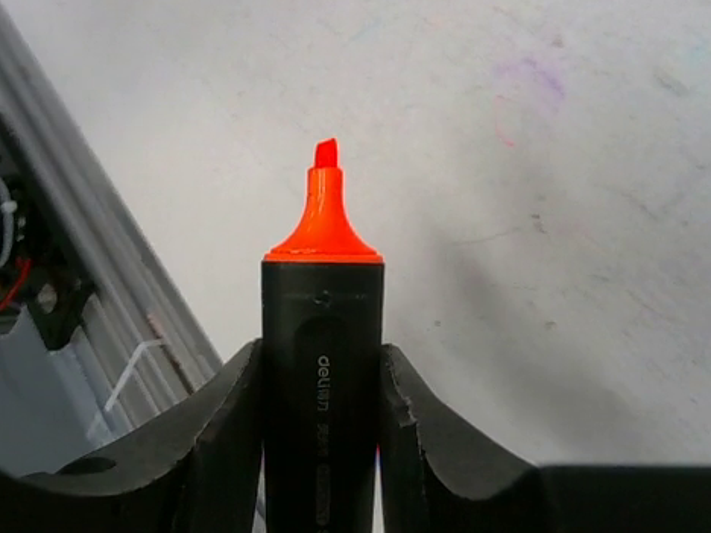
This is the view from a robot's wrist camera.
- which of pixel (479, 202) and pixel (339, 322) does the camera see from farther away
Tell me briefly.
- Pixel (479, 202).
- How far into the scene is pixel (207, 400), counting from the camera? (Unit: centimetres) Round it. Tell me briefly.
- 10 centimetres or so.
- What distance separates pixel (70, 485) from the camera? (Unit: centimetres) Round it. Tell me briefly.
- The depth is 6 centimetres.
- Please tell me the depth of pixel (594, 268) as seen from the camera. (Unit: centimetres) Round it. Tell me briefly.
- Its depth is about 18 centimetres.
